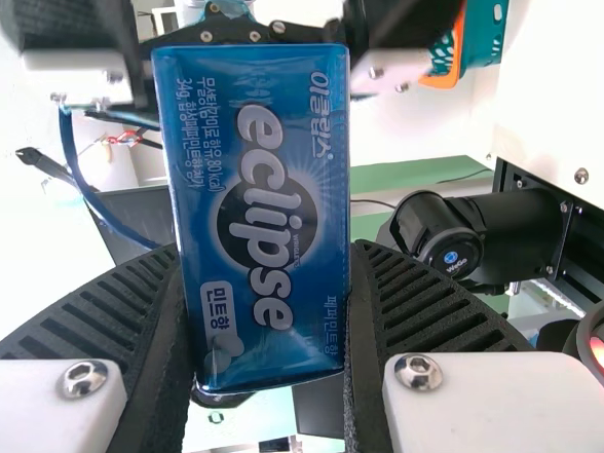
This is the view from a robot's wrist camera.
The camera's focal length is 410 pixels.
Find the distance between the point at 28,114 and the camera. approximately 299.8 cm
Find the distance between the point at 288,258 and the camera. approximately 8.6 cm
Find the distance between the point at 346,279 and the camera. approximately 9.0 cm
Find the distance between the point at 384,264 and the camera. approximately 10.2 cm
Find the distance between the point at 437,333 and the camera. approximately 7.7 cm
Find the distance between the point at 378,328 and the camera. approximately 8.0 cm
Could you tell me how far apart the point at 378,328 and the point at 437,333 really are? approximately 1.1 cm
